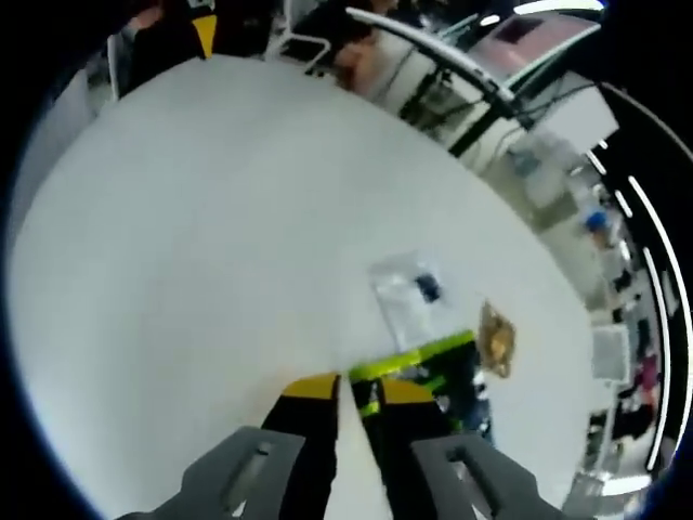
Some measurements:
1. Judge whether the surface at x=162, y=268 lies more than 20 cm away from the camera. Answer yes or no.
No.
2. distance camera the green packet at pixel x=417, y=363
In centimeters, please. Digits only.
14.6
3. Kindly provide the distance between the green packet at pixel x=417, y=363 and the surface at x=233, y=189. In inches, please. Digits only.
6.9
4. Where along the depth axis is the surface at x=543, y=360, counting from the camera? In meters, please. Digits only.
0.228
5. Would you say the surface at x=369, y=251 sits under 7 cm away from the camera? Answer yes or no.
No.
